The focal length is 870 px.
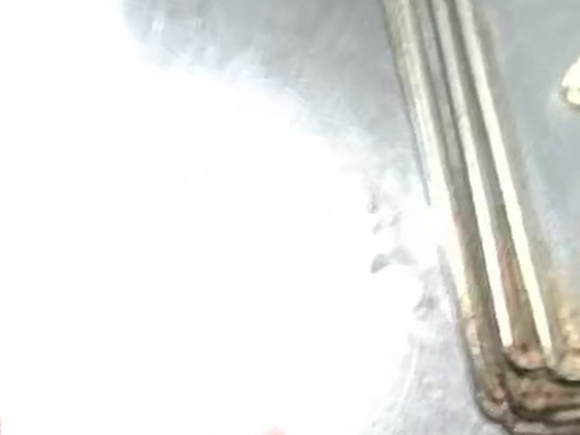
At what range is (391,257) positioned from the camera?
494mm

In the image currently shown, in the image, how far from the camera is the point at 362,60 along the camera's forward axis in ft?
1.715

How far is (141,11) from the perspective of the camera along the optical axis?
0.513 m

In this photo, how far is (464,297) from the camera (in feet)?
1.566

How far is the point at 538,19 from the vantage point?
1.606 ft

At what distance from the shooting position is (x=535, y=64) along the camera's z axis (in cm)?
48.0

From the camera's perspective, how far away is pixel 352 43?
0.526 m

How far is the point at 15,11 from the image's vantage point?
19.70 inches

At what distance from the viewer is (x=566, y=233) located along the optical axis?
1.488ft
